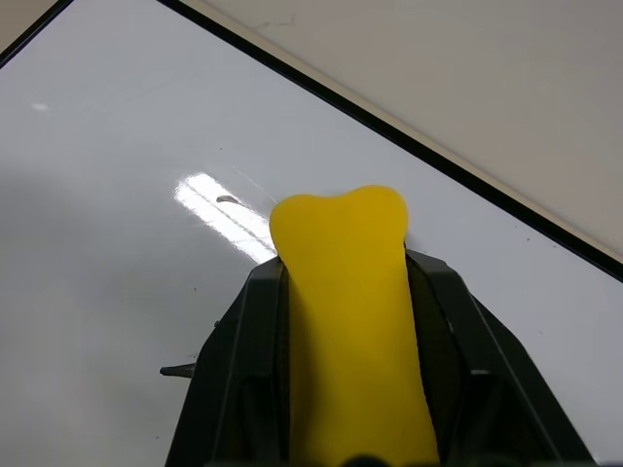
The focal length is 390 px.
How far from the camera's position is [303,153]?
0.386 ft

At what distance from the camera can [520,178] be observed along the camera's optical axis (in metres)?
0.11

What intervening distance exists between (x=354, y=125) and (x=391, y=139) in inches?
0.48

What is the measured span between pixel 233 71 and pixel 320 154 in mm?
42

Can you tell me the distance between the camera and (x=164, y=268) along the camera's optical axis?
113 mm

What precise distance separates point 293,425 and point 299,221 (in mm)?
45

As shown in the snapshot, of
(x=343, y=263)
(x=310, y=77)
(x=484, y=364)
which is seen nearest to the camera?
(x=484, y=364)

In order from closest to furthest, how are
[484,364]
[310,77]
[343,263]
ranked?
1. [484,364]
2. [343,263]
3. [310,77]

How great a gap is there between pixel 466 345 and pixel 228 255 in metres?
0.07

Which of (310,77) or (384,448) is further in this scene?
(310,77)

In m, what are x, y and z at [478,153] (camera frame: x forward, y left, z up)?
(0.113, -0.051, 0.023)

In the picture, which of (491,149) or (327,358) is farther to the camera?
(491,149)

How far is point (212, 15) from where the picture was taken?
13.3cm

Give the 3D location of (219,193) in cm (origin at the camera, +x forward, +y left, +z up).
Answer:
(11.9, 2.7, 1.2)

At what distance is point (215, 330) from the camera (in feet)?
0.23

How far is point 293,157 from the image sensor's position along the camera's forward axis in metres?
0.12

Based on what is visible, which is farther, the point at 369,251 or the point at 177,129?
the point at 177,129

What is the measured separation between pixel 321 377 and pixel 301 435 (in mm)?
12

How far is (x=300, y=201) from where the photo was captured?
96 mm

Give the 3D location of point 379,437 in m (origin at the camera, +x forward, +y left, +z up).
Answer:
(0.074, -0.014, -0.040)

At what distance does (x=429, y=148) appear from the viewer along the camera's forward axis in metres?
0.11

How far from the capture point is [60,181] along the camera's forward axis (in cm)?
12.4

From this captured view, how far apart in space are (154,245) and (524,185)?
110mm
